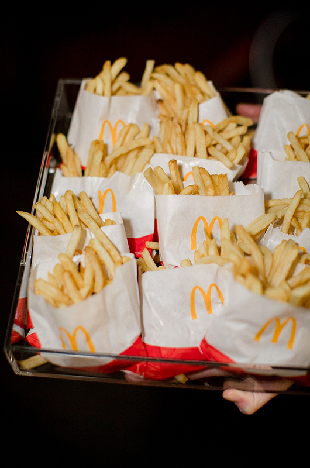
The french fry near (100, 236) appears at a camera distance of 51.3 cm.
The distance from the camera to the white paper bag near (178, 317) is 51.7 cm.
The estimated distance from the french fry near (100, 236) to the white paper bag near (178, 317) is 11.0 cm.
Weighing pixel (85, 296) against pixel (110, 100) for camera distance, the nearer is pixel (85, 296).
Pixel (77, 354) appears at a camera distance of 48.2 cm.
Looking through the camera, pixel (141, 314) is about 52.5 cm away.
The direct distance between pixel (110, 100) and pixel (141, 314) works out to 28.5 cm.
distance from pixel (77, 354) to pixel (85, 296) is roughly 5.6 cm
